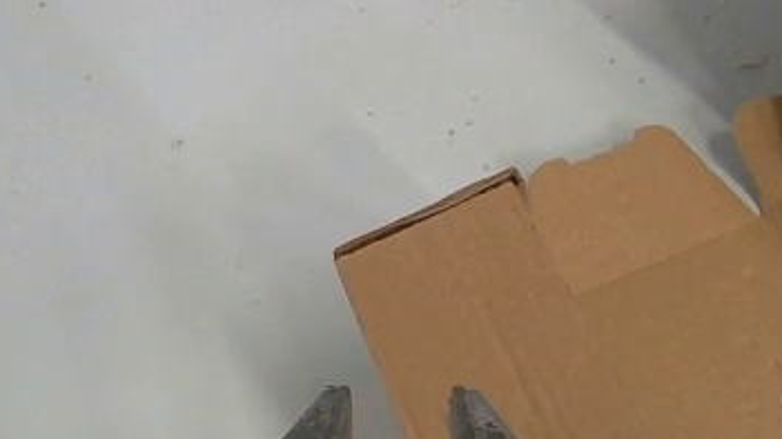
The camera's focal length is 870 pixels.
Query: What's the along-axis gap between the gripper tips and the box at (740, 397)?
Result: 2.9 inches
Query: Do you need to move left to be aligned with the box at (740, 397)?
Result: no
